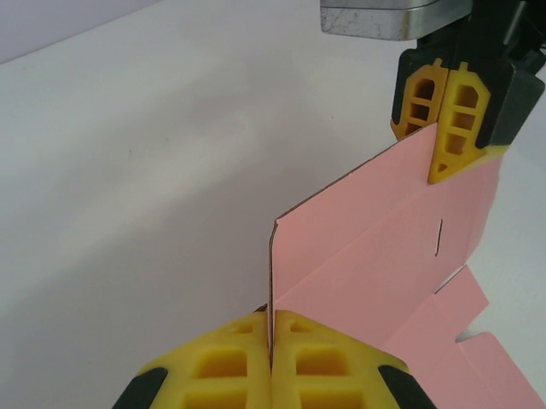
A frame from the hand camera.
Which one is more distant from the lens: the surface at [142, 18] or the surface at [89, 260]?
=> surface at [142, 18]
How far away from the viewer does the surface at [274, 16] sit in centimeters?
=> 53.2
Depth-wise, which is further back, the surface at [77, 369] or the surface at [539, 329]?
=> surface at [539, 329]
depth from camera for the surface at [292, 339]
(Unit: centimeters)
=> 7.4
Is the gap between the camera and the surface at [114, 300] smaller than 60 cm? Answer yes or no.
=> yes
